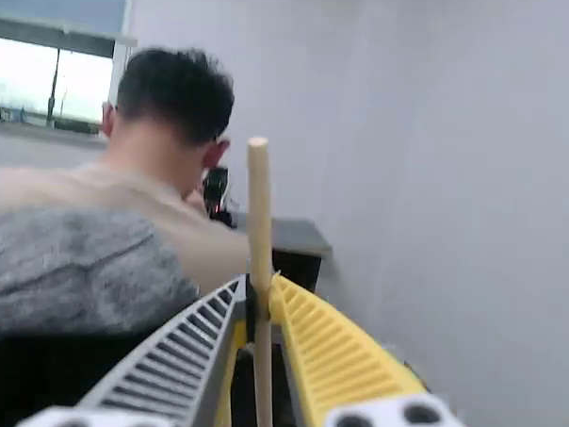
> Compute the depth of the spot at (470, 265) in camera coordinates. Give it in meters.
1.22 metres
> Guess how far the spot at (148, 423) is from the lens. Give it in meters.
0.07 metres
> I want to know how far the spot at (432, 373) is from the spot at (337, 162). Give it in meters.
1.01 metres
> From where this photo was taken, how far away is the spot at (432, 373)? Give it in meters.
1.34 metres
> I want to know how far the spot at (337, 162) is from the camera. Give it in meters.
2.01 metres
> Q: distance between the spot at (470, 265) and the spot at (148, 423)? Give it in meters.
1.28 metres
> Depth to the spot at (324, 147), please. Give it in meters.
2.07 metres
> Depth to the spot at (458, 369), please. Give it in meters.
1.22 metres
